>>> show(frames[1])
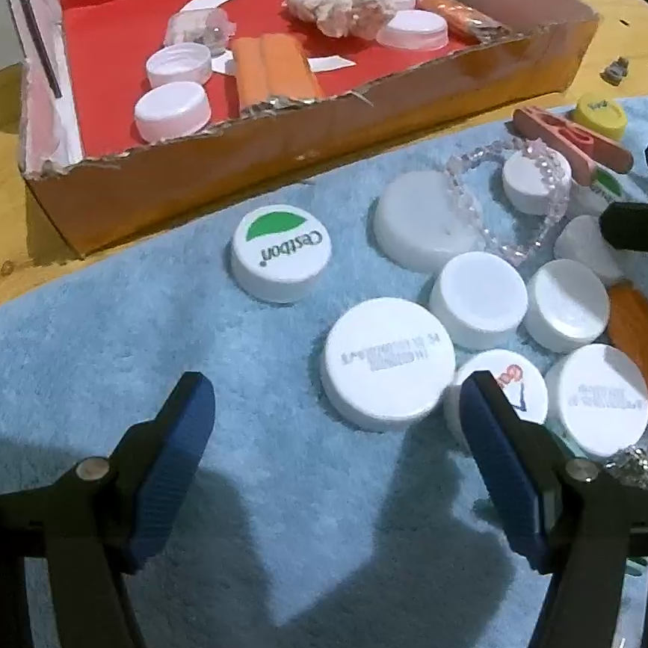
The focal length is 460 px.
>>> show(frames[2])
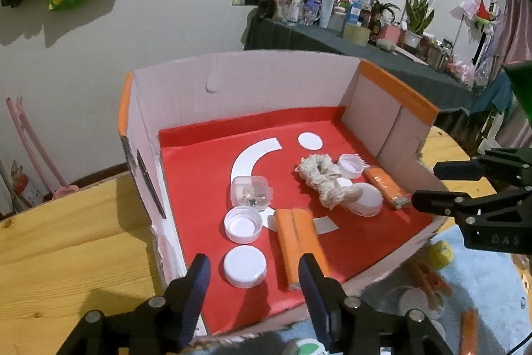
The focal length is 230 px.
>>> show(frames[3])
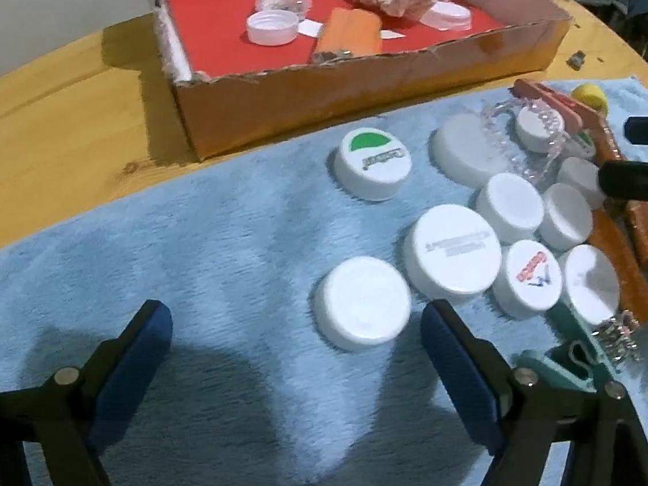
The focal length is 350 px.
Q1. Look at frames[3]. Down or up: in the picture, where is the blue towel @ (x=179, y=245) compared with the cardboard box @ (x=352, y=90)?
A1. down

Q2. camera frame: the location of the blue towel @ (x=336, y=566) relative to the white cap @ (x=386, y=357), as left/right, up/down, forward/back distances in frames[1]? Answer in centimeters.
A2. left: 1.4; down: 5.5; back: 2.4

